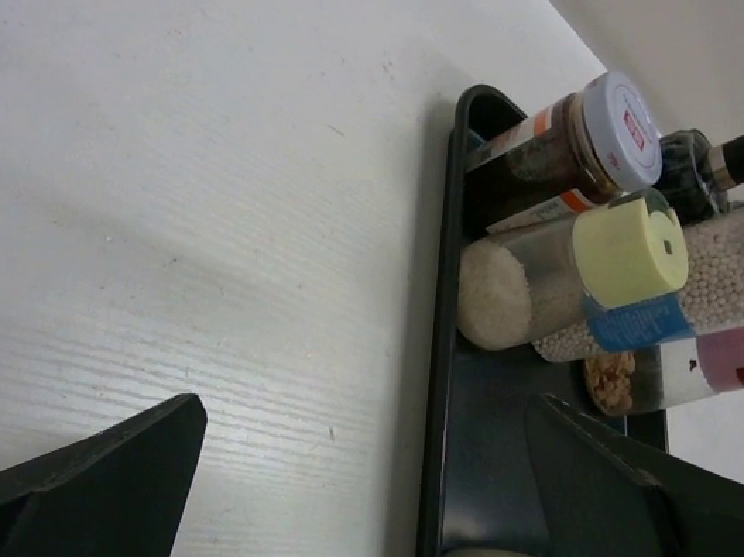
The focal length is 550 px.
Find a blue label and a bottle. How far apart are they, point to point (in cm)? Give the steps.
Blue label: at (648, 323), depth ≈ 29.5 cm
Bottle: at (702, 169), depth ≈ 29.5 cm
Difference across the image ≈ 8.9 cm
Depth difference = 29.5 − 29.5 = 0.0 cm
Straight-line distance = √(difference across the image² + depth difference²) = √(8.9² + 0.0²) = 8.9 cm
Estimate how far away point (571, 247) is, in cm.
25.0
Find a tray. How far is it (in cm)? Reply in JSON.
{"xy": [479, 490], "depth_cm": 28.8}
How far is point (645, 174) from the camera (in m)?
0.277
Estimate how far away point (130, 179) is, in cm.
19.8
